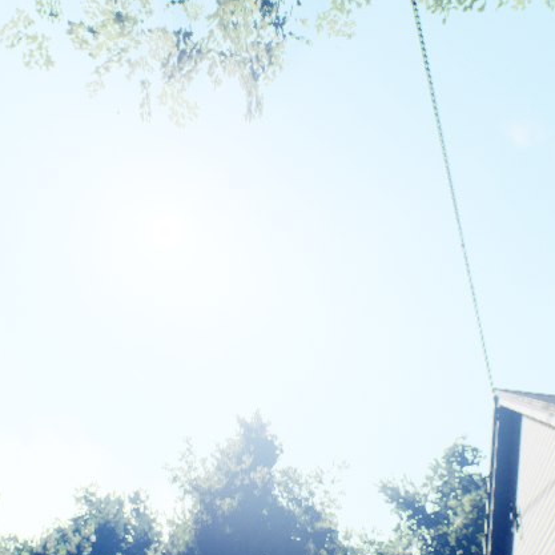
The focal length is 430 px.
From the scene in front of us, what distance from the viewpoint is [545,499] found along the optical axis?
332 inches

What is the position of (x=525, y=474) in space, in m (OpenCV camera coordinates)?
(5.63, 4.57, 10.03)

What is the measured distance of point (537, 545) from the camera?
8750 mm

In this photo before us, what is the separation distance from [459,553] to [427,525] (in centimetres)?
546

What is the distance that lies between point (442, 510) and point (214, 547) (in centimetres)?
2840

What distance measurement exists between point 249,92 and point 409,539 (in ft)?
159

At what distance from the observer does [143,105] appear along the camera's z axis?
10115 mm

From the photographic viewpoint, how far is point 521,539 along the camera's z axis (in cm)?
999

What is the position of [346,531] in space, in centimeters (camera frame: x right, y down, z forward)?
(464, 1776, 2925)

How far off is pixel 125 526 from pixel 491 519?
65.4 metres

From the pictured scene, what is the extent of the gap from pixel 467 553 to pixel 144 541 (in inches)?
1779

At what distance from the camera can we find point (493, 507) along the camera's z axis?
11423 millimetres

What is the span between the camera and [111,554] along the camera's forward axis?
5615 cm

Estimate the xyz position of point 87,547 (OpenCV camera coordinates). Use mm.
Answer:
(-20719, 29222, 43316)

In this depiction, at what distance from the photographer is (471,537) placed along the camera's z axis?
40610 millimetres

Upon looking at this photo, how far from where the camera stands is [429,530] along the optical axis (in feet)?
151

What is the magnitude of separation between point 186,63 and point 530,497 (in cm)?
1500

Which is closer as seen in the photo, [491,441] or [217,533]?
[491,441]

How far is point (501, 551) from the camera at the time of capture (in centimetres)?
1153
